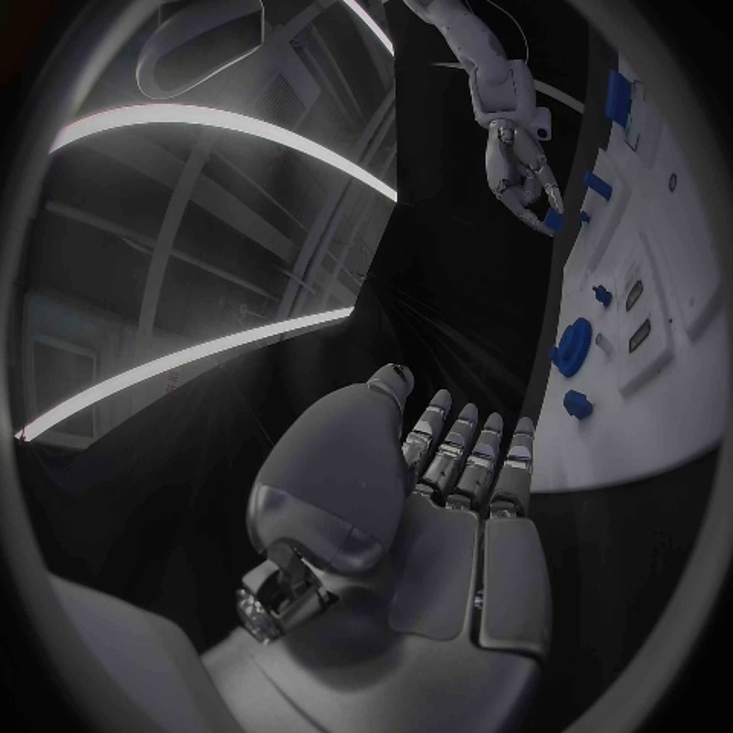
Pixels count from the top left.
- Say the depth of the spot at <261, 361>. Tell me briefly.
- Depth: 36.4 inches.
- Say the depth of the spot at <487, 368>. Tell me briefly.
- Depth: 39.8 inches.
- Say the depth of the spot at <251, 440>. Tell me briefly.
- Depth: 24.6 inches.
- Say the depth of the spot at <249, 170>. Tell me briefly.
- Depth: 60.7 inches.
